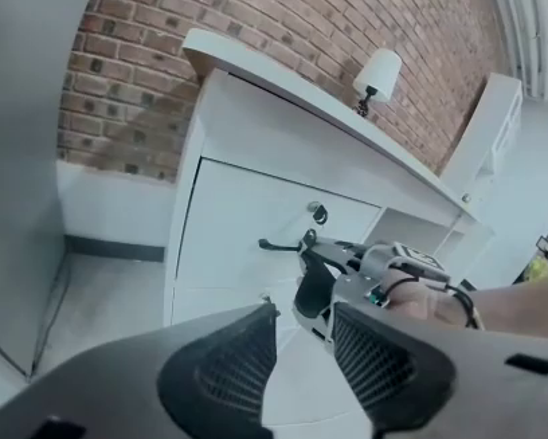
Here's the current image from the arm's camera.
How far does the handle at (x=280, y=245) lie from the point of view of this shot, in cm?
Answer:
28.9 cm
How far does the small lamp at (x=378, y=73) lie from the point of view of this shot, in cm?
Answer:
55.4 cm
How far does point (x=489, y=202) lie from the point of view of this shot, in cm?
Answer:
148.2 cm
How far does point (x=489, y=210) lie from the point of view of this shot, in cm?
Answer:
149.4 cm
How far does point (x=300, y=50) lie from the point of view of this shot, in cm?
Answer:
57.2 cm
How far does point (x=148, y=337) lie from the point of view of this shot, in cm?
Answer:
7.5 cm
